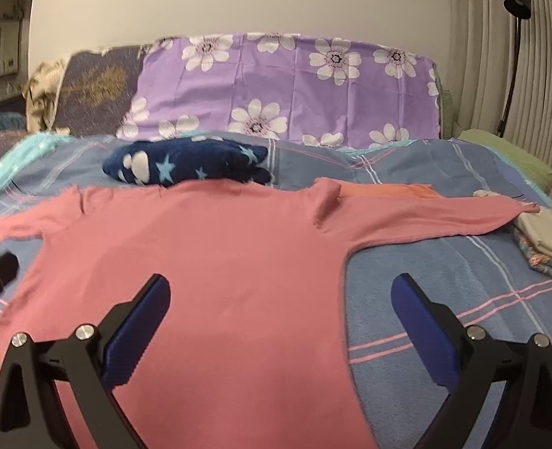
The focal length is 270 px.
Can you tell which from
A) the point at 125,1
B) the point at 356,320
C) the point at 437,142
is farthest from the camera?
the point at 125,1

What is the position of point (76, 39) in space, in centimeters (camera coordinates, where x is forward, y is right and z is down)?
(96.3, -117.5, -102.4)

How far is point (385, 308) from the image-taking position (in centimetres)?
25.4

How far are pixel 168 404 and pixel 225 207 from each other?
30.2cm

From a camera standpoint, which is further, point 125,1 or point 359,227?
point 125,1

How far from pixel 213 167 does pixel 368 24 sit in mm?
1257

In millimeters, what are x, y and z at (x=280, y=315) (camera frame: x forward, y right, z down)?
(247, 4, 86)

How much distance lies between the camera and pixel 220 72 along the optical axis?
101.6cm

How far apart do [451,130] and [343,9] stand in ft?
2.80

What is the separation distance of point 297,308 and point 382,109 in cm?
109.1

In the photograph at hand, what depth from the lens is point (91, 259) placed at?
279 millimetres

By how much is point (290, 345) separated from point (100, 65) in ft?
4.84

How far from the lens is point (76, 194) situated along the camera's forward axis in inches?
15.58

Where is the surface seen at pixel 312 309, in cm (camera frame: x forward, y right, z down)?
(25.3, 3.5, 8.3)

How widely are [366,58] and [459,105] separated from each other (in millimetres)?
667

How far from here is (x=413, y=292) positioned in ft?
0.31

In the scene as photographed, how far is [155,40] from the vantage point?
3.320ft

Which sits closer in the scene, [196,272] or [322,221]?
[196,272]

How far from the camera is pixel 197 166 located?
0.46 meters

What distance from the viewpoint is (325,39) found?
1.02m

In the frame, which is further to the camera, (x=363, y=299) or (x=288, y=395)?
(x=363, y=299)

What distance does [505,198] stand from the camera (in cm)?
37.8

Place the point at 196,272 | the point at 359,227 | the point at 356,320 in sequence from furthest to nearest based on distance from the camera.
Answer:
the point at 359,227, the point at 196,272, the point at 356,320
